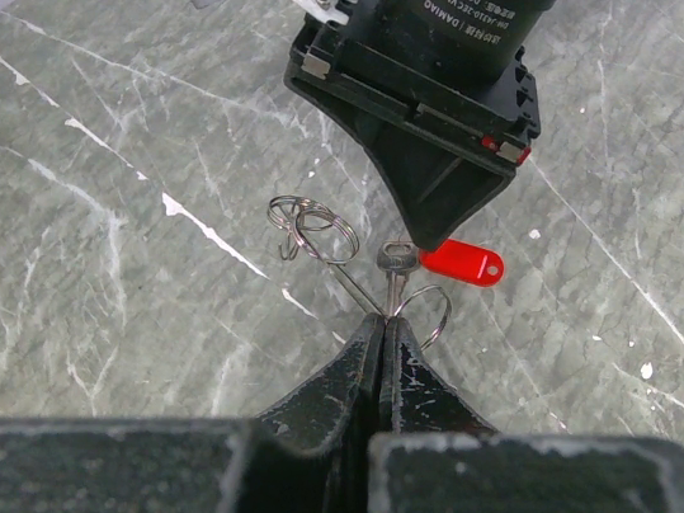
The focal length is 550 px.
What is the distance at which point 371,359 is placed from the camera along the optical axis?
10.7cm

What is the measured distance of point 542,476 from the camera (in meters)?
0.031

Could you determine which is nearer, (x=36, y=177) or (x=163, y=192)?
(x=163, y=192)

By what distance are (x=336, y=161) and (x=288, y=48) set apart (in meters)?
0.116

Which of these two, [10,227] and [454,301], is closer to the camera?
[454,301]

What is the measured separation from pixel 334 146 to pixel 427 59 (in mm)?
173

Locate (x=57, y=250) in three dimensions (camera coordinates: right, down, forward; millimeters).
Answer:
(-178, -4, 370)

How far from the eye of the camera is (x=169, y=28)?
1.485 ft

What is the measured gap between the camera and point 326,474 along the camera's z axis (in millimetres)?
44

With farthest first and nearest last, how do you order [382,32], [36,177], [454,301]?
[36,177] → [454,301] → [382,32]

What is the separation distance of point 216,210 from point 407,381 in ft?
0.931

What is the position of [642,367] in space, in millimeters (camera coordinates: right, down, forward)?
(152, 56, 259)

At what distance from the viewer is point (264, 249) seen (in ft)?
1.111

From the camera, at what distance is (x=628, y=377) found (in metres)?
0.258

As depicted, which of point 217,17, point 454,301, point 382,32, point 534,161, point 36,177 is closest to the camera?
point 382,32

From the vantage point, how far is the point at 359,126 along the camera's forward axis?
0.735ft

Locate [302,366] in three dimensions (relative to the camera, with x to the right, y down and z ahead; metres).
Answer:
(-0.020, 0.059, 0.299)

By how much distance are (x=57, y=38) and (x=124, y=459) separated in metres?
0.522

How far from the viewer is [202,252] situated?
34.7 centimetres

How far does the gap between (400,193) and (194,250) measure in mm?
150

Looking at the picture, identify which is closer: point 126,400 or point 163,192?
point 126,400

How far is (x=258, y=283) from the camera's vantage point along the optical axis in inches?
12.92

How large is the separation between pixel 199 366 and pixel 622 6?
14.68 inches
